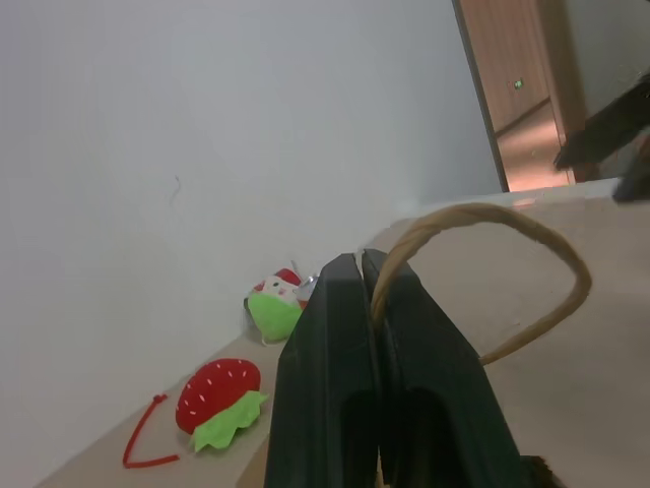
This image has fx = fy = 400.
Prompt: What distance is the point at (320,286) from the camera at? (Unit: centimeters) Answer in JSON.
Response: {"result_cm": 7}

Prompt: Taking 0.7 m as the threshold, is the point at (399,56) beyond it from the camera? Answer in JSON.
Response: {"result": true}

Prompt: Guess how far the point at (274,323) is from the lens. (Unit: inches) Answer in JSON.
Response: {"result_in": 21}

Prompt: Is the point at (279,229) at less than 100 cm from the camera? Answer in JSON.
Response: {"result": true}

